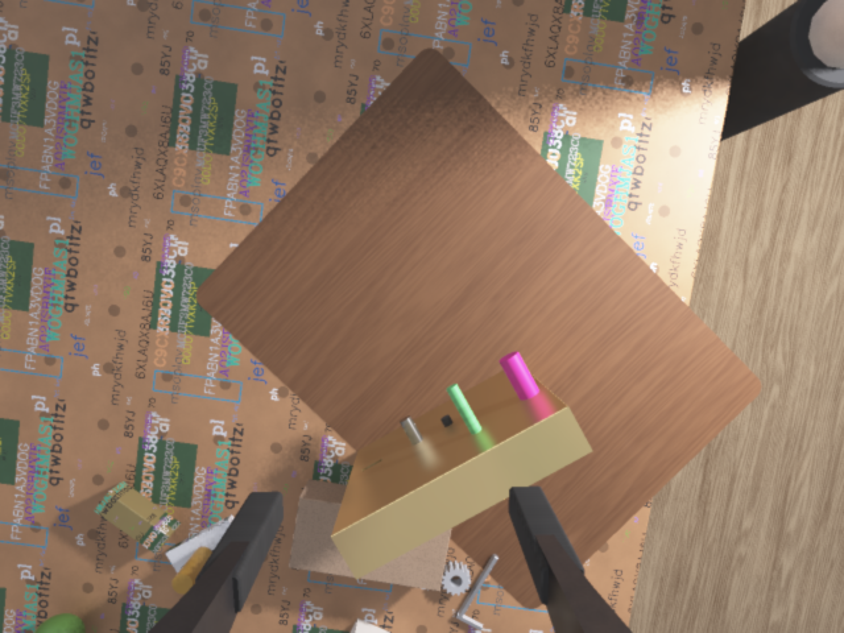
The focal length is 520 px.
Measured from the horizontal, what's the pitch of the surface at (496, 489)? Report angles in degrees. 0
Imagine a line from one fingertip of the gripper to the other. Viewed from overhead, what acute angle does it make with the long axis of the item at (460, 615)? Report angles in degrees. 60
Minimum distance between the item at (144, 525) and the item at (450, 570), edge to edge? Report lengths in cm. 25.2
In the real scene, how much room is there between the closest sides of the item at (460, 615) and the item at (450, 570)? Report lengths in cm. 0.7
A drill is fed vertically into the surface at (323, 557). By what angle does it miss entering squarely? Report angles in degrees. 0
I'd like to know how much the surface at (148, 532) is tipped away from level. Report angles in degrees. 1
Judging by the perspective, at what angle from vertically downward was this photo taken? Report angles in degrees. 5
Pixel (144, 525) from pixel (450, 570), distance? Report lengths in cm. 28.2
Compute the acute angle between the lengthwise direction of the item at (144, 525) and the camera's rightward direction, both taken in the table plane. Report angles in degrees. 38
